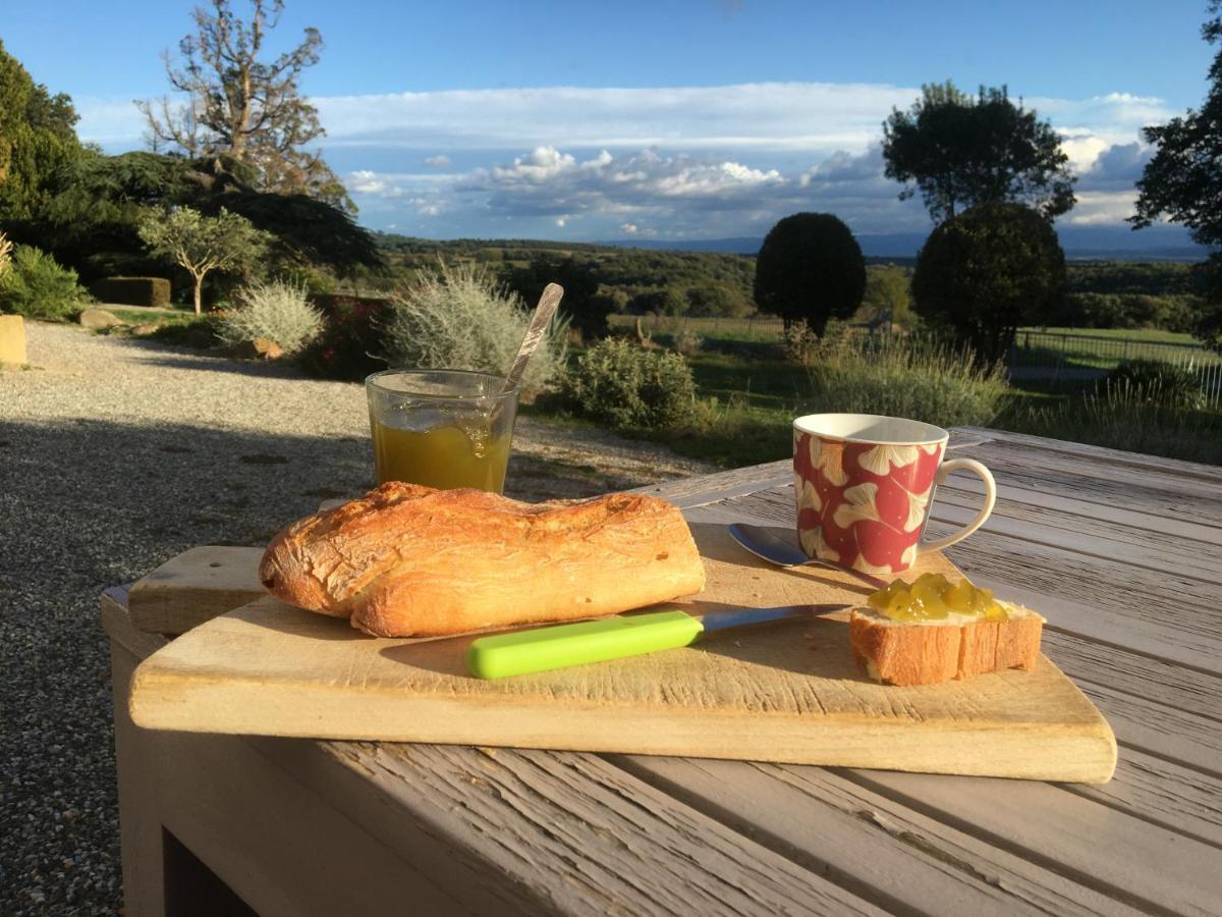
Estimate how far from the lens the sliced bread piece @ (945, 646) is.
Close to 62.2 centimetres.
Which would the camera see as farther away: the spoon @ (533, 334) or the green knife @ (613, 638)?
I think the spoon.
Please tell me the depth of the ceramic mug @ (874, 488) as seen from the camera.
76.4 centimetres or so.
